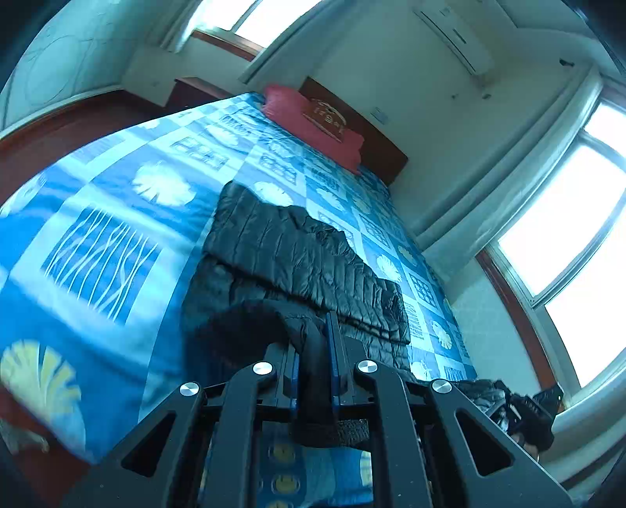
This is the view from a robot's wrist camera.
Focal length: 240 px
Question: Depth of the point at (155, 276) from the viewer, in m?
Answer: Somewhere near 0.287 m.

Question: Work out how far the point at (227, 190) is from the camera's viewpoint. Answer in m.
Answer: It's roughly 0.450 m from the lens.

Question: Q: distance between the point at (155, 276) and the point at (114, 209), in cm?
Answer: approx 14.9 cm

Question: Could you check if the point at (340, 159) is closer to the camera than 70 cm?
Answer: No

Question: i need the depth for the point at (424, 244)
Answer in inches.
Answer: I'd estimate 48.5 in.

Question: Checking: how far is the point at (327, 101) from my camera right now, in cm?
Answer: It's roughly 160.1 cm from the lens.

